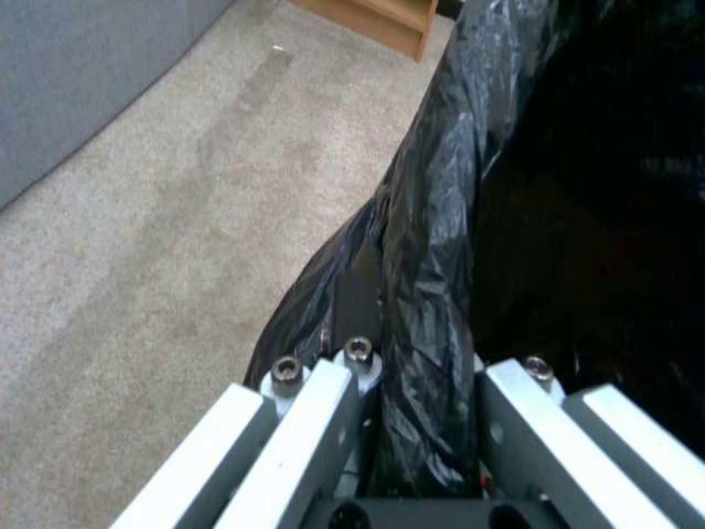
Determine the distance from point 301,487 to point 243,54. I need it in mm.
About 795 millimetres.

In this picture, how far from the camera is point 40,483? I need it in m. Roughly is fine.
About 0.31 metres.

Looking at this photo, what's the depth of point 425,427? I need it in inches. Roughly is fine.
About 3 inches.

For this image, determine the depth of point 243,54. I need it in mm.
About 743 millimetres.

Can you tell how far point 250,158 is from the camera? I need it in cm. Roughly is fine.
About 59 centimetres.

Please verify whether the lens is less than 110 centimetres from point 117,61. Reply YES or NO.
YES.

